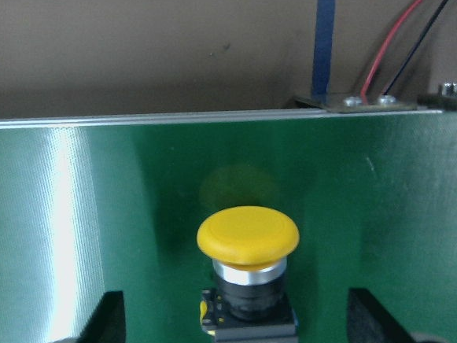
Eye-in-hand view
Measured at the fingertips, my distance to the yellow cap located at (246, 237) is 4 cm.
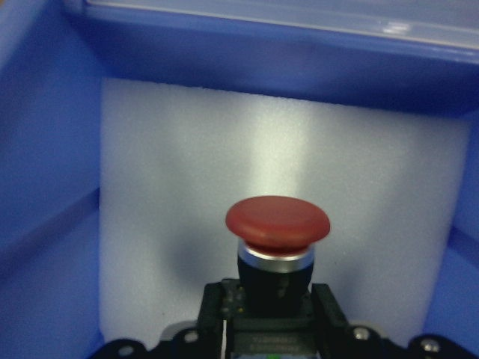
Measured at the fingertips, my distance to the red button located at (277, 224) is 5 cm.
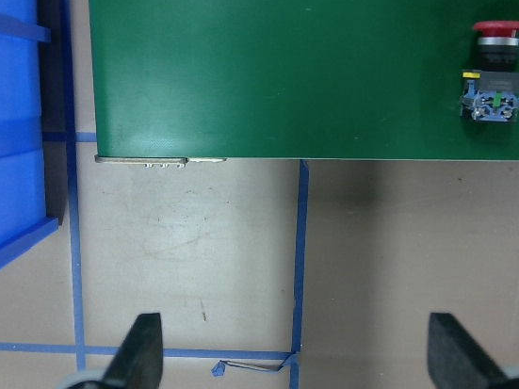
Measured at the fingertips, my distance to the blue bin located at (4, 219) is 32 cm.
